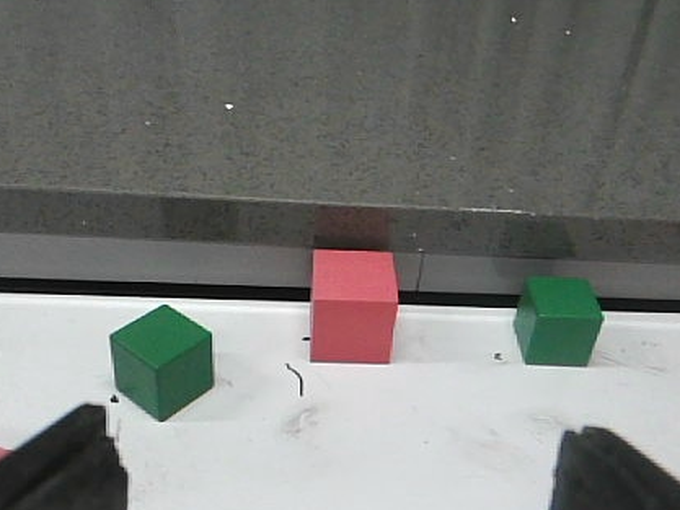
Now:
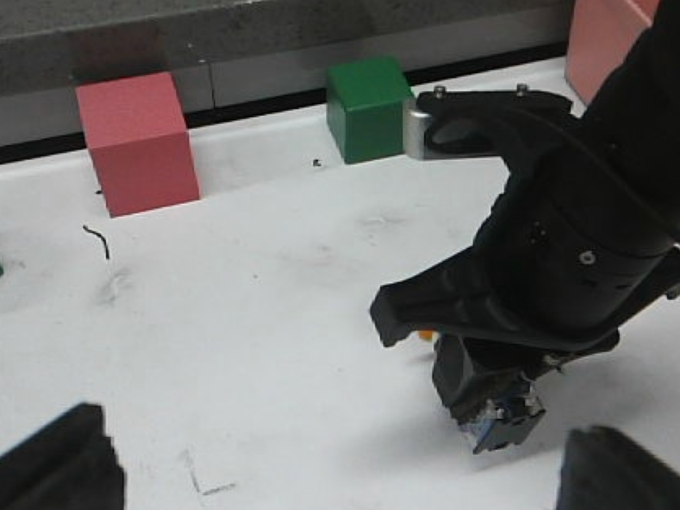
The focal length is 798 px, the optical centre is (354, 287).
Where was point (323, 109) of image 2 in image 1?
[512, 313]
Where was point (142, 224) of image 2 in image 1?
[335, 373]
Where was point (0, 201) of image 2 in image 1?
[227, 328]
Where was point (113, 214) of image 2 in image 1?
[313, 359]
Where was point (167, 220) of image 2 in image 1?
[357, 375]
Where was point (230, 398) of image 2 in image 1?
out of view
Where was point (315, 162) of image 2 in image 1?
[496, 355]
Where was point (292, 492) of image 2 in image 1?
out of view
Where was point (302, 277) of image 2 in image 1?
[469, 454]
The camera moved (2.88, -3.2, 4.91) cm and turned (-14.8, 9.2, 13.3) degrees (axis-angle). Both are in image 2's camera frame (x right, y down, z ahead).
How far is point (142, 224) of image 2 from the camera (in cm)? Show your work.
Match in image 1: (335, 373)
Lens distortion: small
With the camera's turn undone = (335, 373) rotated by (14.8, -9.2, -13.3) degrees = (202, 184)
Parallax in x = 202 - 142 = 60 px
Pixels from centre = 202 - 354 = -152 px
Depth = (focal length × move right - pixels from centre × move ahead) / parallax = (798 × 2.88 - (-152) × 4.91) / 60 = (2298.24 - (-746.32)) / 60 = 3044.56 / 60 = 50.7 cm
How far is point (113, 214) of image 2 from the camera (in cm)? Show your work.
Match in image 1: (313, 359)
Lens distortion: small
With the camera's turn undone = (313, 359) rotated by (14.8, -9.2, -13.3) degrees = (176, 175)
Parallax in x = 176 - 113 = 63 px
Pixels from centre = 176 - 354 = -178 px
Depth = (focal length × move right - pixels from centre × move ahead) / parallax = (798 × 2.88 - (-178) × 4.91) / 63 = (2298.24 - (-873.98)) / 63 = 3172.22 / 63 = 50.4 cm
